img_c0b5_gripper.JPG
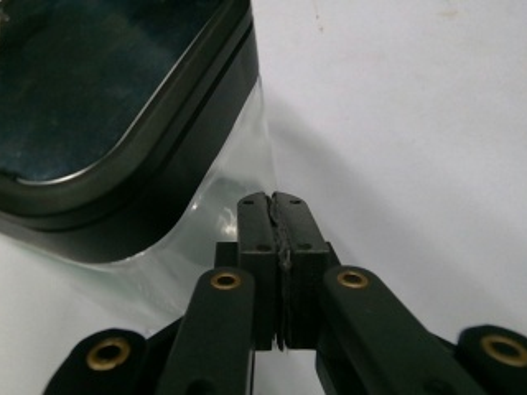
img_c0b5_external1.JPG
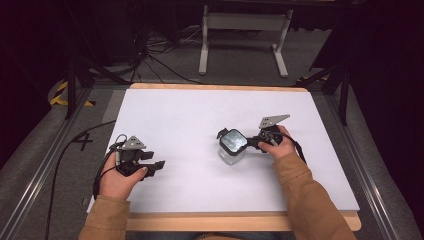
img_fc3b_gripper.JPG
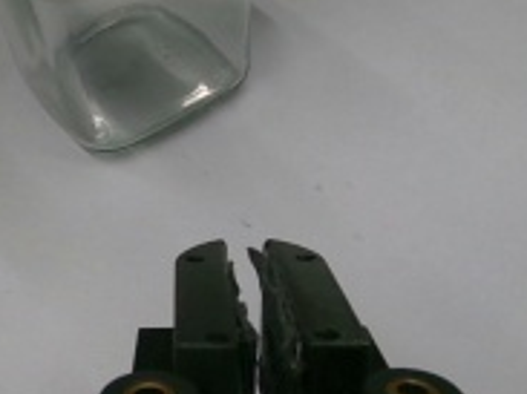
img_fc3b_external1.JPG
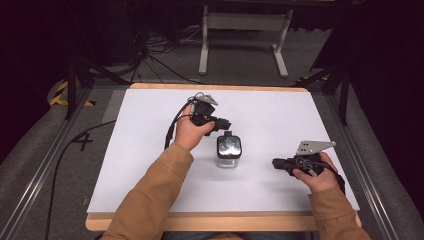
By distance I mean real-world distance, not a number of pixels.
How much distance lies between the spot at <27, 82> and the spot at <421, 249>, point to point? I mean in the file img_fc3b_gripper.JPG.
15.4 cm

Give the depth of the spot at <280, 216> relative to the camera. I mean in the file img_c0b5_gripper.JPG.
9.1 cm

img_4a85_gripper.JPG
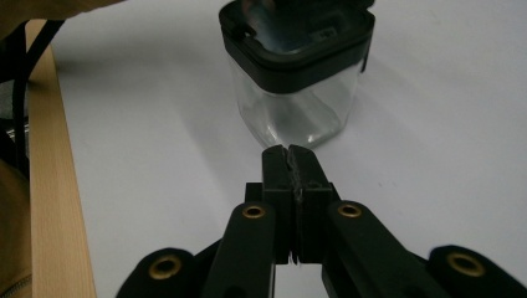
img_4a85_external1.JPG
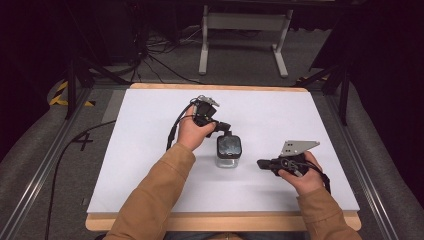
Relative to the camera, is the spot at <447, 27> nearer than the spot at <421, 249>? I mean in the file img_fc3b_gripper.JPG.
no

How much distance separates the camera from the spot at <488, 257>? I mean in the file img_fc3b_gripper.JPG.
19.1 cm

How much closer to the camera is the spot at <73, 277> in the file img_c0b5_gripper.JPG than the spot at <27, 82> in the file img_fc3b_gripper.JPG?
9.2 cm

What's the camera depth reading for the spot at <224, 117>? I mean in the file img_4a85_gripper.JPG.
23.1 cm

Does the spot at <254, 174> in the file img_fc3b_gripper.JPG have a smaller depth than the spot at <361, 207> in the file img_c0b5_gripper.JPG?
no

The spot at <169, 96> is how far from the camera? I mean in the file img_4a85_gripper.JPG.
25.2 cm

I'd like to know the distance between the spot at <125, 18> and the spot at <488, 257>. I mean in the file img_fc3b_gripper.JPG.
12.6 cm

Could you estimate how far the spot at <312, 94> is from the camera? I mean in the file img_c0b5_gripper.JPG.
18.4 cm

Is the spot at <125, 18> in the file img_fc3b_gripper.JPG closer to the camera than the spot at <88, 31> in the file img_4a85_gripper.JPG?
yes

